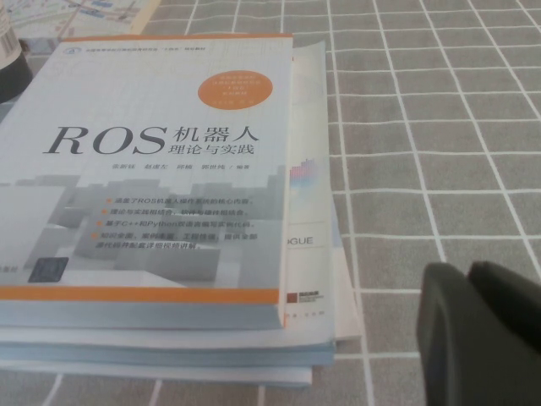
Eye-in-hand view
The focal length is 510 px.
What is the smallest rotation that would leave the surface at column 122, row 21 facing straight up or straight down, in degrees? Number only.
2
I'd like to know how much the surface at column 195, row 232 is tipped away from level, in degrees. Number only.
1
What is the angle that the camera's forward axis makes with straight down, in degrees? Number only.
47
